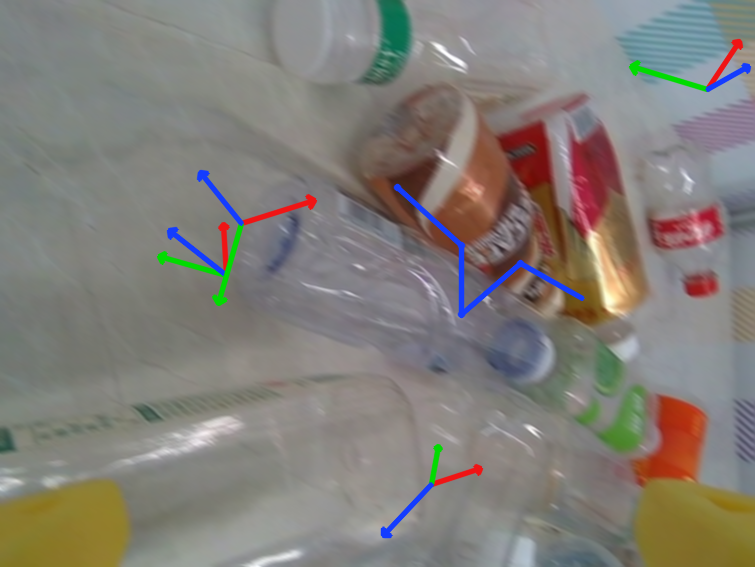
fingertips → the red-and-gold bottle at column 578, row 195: 25.8 cm
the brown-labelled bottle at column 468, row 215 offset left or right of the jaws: 4.2 cm right
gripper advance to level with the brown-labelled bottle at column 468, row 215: 16.1 cm
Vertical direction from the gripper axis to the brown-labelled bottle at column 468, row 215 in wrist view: up
